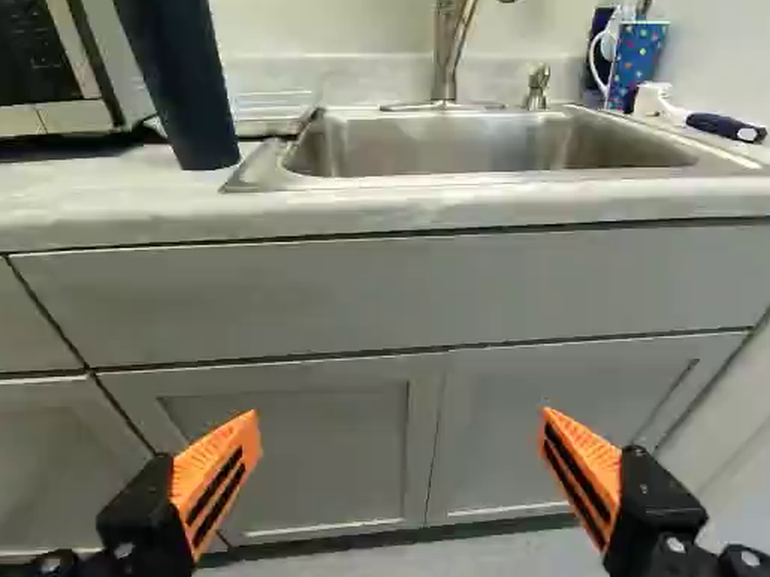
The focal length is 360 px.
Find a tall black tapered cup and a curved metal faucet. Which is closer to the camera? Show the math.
Tall black tapered cup: pixel (181, 72), depth ≈ 35.2 cm
Curved metal faucet: pixel (455, 35), depth ≈ 62.6 cm
Compare the depths: 35.2 < 62.6
Closer: tall black tapered cup
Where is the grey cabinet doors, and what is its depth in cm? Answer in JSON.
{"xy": [301, 438], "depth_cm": 53.5}
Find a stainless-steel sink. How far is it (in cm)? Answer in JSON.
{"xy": [443, 144], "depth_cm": 72.9}
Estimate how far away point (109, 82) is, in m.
0.424
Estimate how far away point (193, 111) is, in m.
0.377
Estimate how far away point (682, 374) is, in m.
0.554
